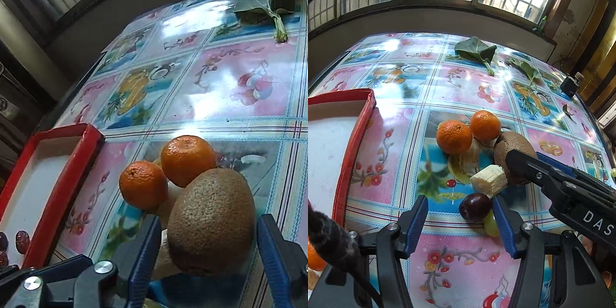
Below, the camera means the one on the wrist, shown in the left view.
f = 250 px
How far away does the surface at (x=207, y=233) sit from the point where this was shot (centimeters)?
About 9.5 cm.

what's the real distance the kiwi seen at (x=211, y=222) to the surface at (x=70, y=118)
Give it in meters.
Just about 0.385 m.

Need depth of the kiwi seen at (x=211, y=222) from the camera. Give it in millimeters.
96 mm.

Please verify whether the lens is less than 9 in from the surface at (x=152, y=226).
yes

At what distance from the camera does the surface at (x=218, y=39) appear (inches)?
About 11.7 in from the camera.

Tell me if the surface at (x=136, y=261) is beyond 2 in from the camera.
yes

